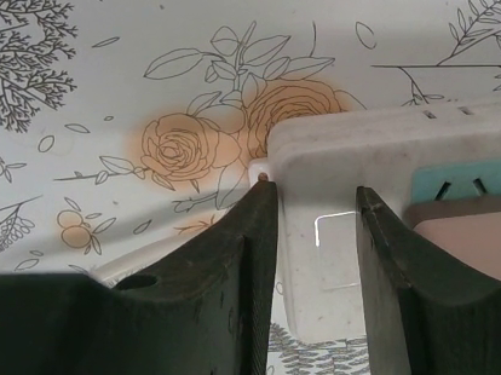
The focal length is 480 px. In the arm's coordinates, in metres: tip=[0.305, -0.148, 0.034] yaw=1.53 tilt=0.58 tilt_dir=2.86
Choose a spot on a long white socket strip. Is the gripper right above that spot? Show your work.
Long white socket strip: at (324, 156)
Spot straight below the gripper: (315, 193)
Offset right in the picture ≈ 0.002 m
Offset up in the picture ≈ 0.013 m
Picture right, in the arm's axes = (cos(yaw), sin(yaw)) = (cos(1.53), sin(1.53)) = (0.041, 0.999)
Picture up, in the arm's axes = (-sin(yaw), cos(yaw)) = (-0.999, 0.041)
Move = offset right · picture right + offset up · picture up = 0.002 · (0.041, 0.999) + 0.013 · (-0.999, 0.041) = (-0.013, 0.003) m
Goal = tip + move = (0.305, -0.148) + (-0.013, 0.003) = (0.292, -0.145) m
Length of the move = √((-0.013)² + 0.003²) = 0.013 m
Lined up (within 0.02 m)? 0.013 < 0.02, so yes
